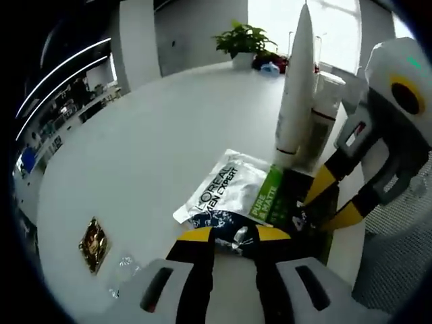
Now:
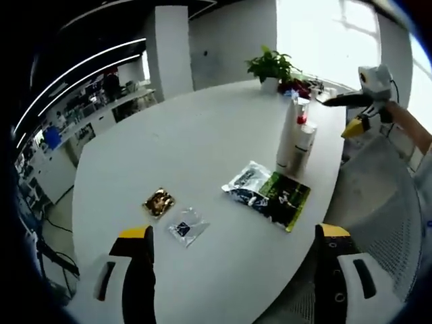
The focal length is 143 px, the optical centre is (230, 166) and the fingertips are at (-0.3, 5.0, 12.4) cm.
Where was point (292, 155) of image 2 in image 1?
[307, 130]
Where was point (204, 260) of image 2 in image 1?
out of view
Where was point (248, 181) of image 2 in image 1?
[225, 191]
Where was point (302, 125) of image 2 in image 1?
[322, 74]
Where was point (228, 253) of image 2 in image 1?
out of view
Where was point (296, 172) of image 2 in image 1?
[312, 160]
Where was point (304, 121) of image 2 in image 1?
[319, 70]
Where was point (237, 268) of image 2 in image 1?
out of view
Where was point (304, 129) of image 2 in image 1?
[327, 79]
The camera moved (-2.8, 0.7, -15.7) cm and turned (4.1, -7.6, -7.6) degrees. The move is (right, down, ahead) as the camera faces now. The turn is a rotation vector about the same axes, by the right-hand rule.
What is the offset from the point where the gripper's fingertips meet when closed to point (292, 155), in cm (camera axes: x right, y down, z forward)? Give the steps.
Same point in image 1: (307, 130)
Lens distortion: large, but it mostly cancels out here
Corrected for the turn = (307, 130) rotated by (-4.1, 7.6, 7.6) degrees = (336, 151)
Parallax in x = 336 − 292 = 44 px
Pixels from centre = 336 − 230 = 106 px
Depth = (focal length × move right − pixels from centre × move ahead) ÷ parallax = (143 × (-2.8) − 106 × (-15.7)) ÷ 44 = (-400.4 − (-1664.2)) ÷ 44 = 1263.8 ÷ 44 = 28.7 cm
Right of the camera ≈ 13.3 cm
Down from the camera ≈ -2.3 cm
From the fingertips = (right, down, depth) − fingertips = (13.3, -2.3, 28.7) − (-0.3, 5.0, 12.4) = (13.6, -7.3, 16.3) cm
Between the fingers? no
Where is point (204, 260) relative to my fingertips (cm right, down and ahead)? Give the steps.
Same point in image 1: out of view, so can't triangulate
Depth ≈ 18.9 cm
Right of the camera ≈ -4.2 cm
Down from the camera ≈ 14.8 cm
From the fingertips = (right, down, depth) − fingertips = (-4.2, 14.8, 18.9) − (-0.3, 5.0, 12.4) = (-3.9, 9.8, 6.5) cm
Between the fingers? no
